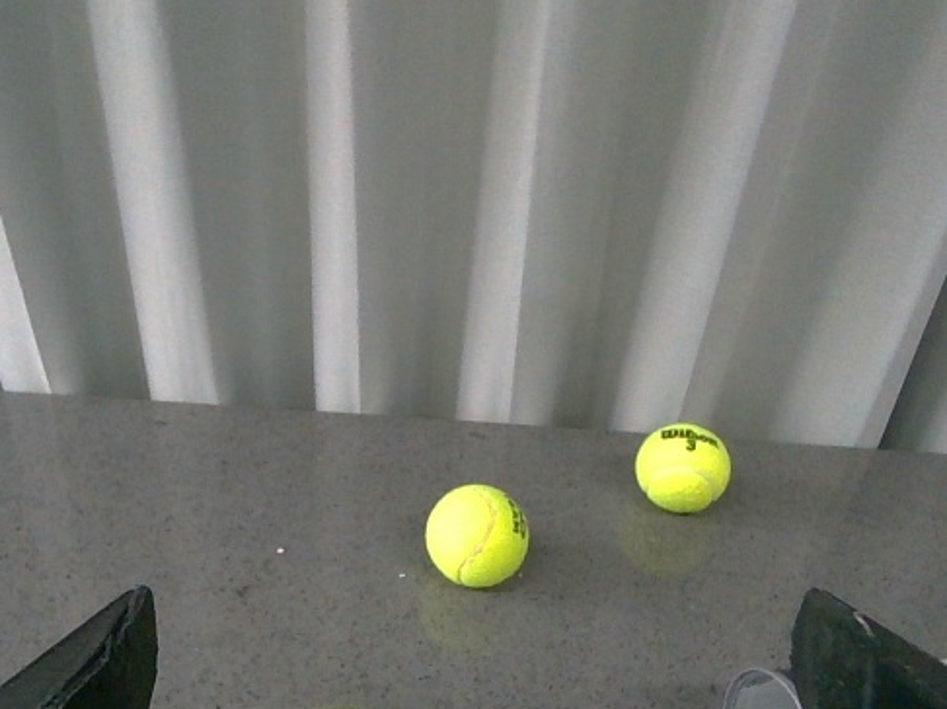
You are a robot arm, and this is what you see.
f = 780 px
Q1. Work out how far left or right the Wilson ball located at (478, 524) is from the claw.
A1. Right: 0.043 meters

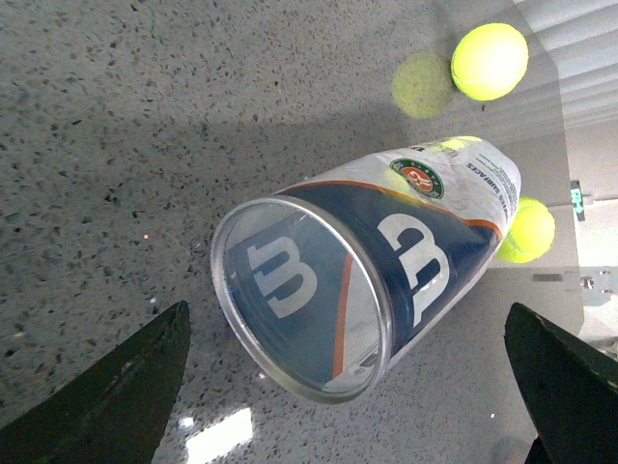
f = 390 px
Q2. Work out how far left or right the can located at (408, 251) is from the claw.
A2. Right: 0.023 meters

